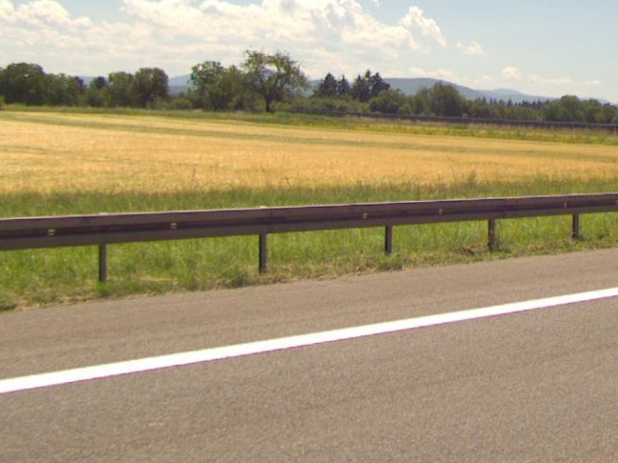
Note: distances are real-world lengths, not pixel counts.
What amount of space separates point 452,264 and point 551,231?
6014 mm

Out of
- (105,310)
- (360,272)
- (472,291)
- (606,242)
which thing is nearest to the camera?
(105,310)

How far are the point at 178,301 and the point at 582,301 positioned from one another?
383 centimetres

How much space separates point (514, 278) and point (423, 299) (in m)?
1.75

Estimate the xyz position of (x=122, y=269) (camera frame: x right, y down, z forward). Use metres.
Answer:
(-2.08, 0.40, 11.21)

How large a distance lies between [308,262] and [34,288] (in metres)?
3.17

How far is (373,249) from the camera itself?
1380 cm

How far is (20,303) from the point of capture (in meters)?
9.04

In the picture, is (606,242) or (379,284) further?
(606,242)

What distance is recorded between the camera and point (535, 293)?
940 centimetres

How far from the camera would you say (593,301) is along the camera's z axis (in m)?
8.84

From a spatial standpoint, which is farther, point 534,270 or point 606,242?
point 606,242

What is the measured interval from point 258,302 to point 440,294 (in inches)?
70.1

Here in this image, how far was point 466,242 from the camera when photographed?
14141 millimetres

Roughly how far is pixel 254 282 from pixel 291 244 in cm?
359

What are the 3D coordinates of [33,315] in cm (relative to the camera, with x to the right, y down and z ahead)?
(-232, 67, 852)

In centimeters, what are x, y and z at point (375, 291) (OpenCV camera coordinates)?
(70, 58, 969)

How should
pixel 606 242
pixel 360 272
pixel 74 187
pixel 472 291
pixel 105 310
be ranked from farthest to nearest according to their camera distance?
pixel 74 187 > pixel 606 242 > pixel 360 272 > pixel 472 291 > pixel 105 310

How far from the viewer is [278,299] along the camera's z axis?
9195 mm

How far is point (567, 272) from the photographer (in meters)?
10.8

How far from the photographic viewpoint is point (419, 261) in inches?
467

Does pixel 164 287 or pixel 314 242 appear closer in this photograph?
pixel 164 287

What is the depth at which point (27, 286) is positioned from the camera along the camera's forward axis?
10.8m
